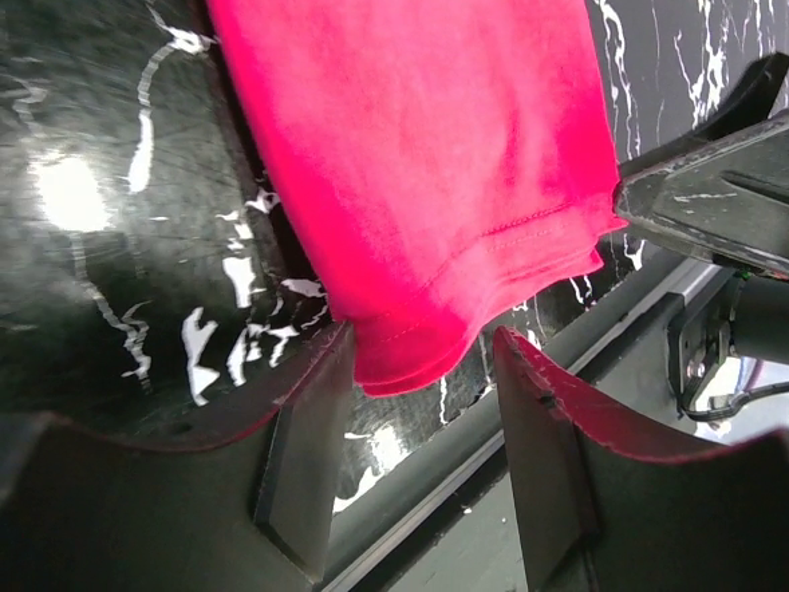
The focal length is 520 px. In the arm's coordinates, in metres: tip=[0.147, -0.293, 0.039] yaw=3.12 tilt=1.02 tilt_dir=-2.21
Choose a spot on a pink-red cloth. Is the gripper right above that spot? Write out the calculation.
Pink-red cloth: at (418, 89)
Going straight down, the gripper lands at: (418, 341)
Offset right in the picture ≈ 0.006 m
Offset up in the picture ≈ 0.073 m
Picture right, in the arm's axes = (cos(yaw), sin(yaw)) = (cos(3.12), sin(3.12)) = (-1.000, 0.022)
Picture up, in the arm's axes = (-sin(yaw), cos(yaw)) = (-0.022, -1.000)
Move = offset right * picture right + offset up * picture up = 0.006 * (-1.000, 0.022) + 0.073 * (-0.022, -1.000) = (-0.008, -0.073) m
New position = tip + move = (0.147, -0.293) + (-0.008, -0.073) = (0.139, -0.366) m
Distance to move = sqrt((-0.008)^2 + (-0.073)^2) = 0.073 m
Lined up (within 0.02 m)? 0.073 >= 0.02, so no
